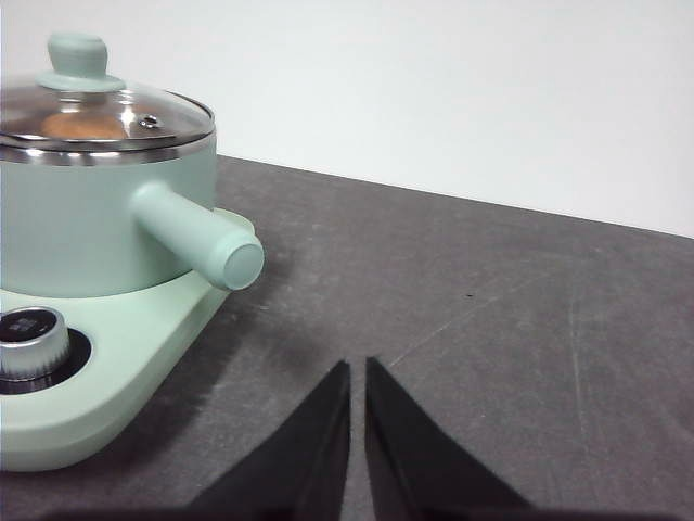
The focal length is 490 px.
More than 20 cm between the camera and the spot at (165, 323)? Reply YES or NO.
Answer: YES
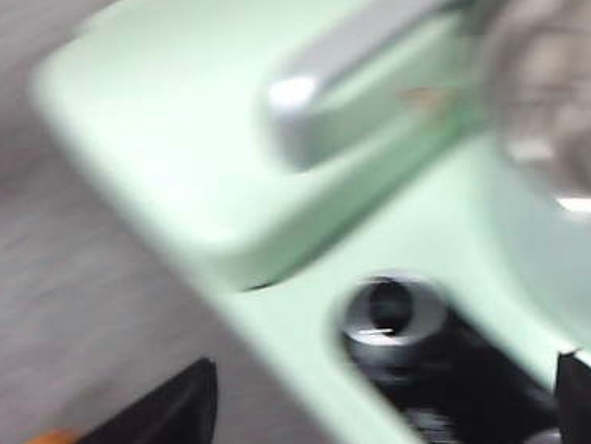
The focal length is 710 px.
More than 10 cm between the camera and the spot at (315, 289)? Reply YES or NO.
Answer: YES
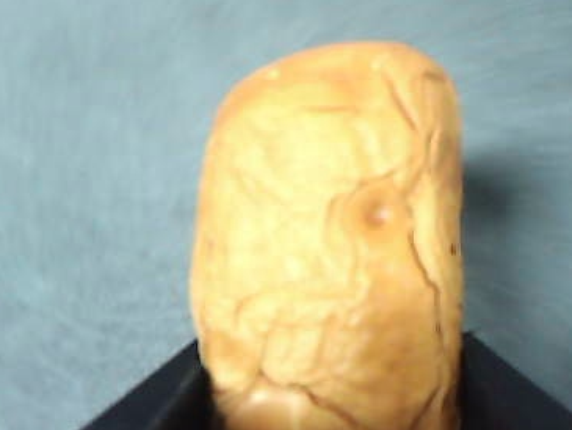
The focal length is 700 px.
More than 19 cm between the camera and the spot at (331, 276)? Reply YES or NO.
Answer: NO
